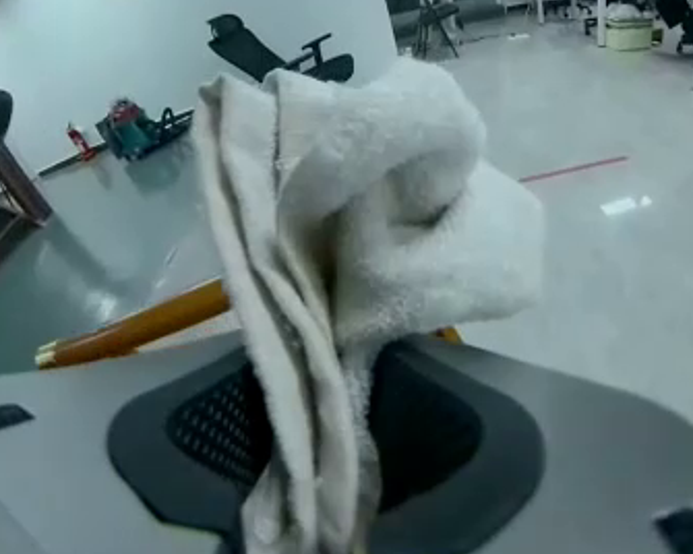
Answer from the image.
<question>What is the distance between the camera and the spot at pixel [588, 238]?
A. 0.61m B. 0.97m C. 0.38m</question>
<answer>B</answer>
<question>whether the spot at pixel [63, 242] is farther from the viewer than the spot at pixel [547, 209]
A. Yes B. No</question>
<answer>A</answer>
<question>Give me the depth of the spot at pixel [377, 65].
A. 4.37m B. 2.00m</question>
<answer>B</answer>
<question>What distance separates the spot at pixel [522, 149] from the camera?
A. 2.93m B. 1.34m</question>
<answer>B</answer>
